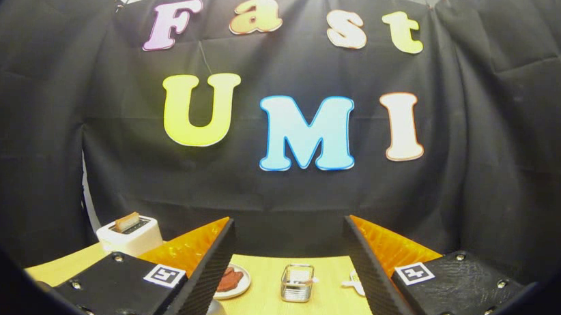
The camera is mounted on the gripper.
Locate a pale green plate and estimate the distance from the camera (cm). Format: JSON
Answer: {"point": null, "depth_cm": null}
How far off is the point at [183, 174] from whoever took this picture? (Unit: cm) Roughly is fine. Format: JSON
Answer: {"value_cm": 77}
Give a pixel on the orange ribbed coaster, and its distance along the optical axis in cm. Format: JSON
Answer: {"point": null, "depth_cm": null}
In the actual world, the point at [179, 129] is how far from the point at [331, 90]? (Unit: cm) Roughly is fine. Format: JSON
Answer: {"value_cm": 58}
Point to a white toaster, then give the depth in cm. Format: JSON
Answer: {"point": [130, 234], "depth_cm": 47}
